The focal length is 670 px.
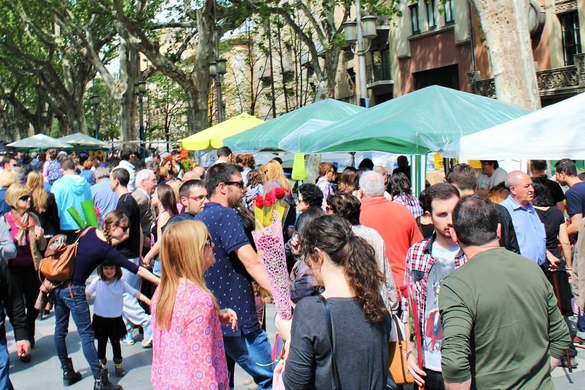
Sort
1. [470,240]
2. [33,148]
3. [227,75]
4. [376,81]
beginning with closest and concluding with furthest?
1. [470,240]
2. [33,148]
3. [376,81]
4. [227,75]

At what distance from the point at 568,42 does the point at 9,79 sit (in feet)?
123

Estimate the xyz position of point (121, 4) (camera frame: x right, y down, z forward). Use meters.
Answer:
(-5.35, -5.97, 21.00)

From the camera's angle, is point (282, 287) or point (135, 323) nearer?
point (282, 287)

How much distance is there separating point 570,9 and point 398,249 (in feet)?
71.8

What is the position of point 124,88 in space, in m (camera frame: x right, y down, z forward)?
(-7.02, -4.46, 28.00)

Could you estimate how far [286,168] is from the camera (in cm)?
1520

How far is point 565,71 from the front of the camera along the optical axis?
78.2 feet

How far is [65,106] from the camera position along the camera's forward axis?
3675 cm

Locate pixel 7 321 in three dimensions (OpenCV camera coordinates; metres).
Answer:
(-3.72, 1.65, 8.72)

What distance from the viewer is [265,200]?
3693 mm

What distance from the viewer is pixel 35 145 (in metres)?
24.2

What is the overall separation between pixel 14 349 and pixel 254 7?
1572 cm

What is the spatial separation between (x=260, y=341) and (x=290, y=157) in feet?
40.0

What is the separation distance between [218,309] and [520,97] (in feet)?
28.6

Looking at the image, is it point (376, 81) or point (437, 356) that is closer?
point (437, 356)

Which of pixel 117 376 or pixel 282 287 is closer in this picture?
pixel 282 287

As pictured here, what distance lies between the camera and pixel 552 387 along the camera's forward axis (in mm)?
2867

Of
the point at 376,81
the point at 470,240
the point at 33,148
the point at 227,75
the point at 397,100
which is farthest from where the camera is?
the point at 227,75

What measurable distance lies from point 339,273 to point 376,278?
0.16m

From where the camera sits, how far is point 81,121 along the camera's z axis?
36.6 meters

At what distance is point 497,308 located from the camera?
9.01 feet

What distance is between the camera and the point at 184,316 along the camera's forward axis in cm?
316
